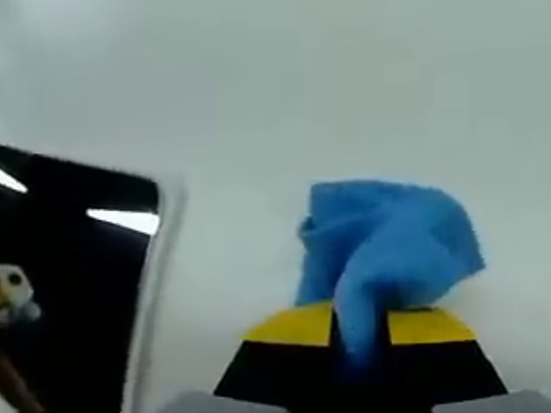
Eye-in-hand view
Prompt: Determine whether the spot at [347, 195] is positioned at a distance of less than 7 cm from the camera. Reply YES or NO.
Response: NO.

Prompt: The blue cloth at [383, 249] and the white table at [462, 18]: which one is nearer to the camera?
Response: blue cloth

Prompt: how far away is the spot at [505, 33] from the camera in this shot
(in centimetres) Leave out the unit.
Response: 14.3

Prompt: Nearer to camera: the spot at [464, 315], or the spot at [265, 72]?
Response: spot at [464, 315]

